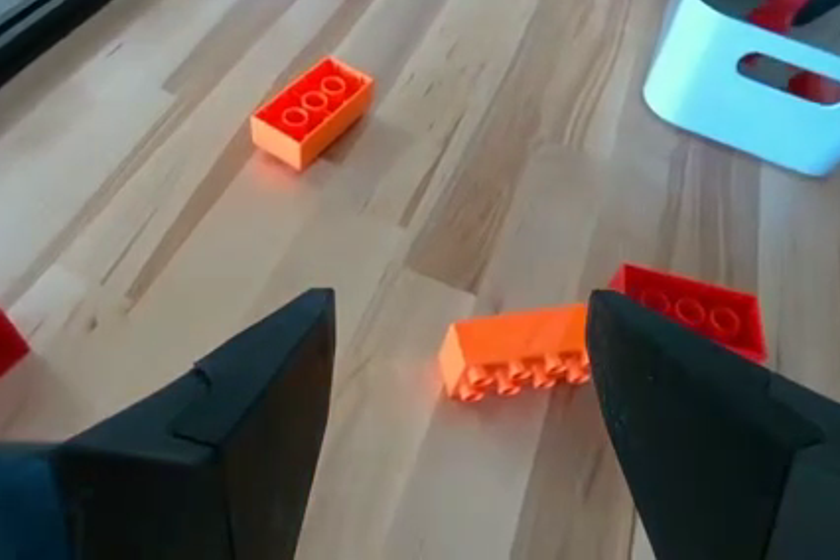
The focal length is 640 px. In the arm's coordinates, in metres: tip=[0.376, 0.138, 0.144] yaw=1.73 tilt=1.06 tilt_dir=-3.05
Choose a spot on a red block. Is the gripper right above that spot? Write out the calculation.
Red block: at (714, 310)
Going straight down, the gripper lands at: (394, 545)
Offset right in the picture ~ 0.140 m
Offset up in the picture ~ 0.095 m
Picture right, in the arm's axes = (cos(yaw), sin(yaw)) = (cos(1.73), sin(1.73)) = (-0.159, 0.987)
Picture up, in the arm's axes = (-sin(yaw), cos(yaw)) = (-0.987, -0.159)
Move = offset right * picture right + offset up * picture up = 0.140 * (-0.159, 0.987) + 0.095 * (-0.987, -0.159) = (-0.116, 0.123) m
Goal = tip + move = (0.376, 0.138) + (-0.116, 0.123) = (0.260, 0.261) m
Length of the move = sqrt((-0.116)**2 + 0.123**2) = 0.169 m
Lined up (within 0.02 m)? 0.169 >= 0.02, so no
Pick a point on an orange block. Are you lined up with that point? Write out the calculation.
Orange block: at (312, 113)
Going straight down, the gripper lands at: (394, 545)
Offset right in the picture ~ -0.049 m
Offset up in the picture ~ 0.197 m
Picture right, in the arm's axes = (cos(yaw), sin(yaw)) = (cos(1.73), sin(1.73)) = (-0.159, 0.987)
Picture up, in the arm's axes = (-sin(yaw), cos(yaw)) = (-0.987, -0.159)
Move = offset right * picture right + offset up * picture up = -0.049 * (-0.159, 0.987) + 0.197 * (-0.987, -0.159) = (-0.187, -0.080) m
Goal = tip + move = (0.376, 0.138) + (-0.187, -0.080) = (0.189, 0.058) m
Length of the move = sqrt((-0.187)**2 + (-0.080)**2) = 0.203 m
Lined up (within 0.02 m)? 0.203 >= 0.02, so no
